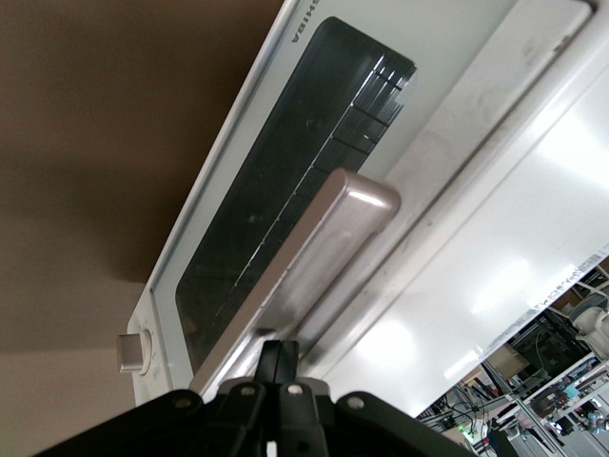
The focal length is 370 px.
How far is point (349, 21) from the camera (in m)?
0.189
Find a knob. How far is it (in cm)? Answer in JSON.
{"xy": [134, 347], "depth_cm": 30.3}
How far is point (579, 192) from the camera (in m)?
0.148
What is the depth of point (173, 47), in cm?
23.7
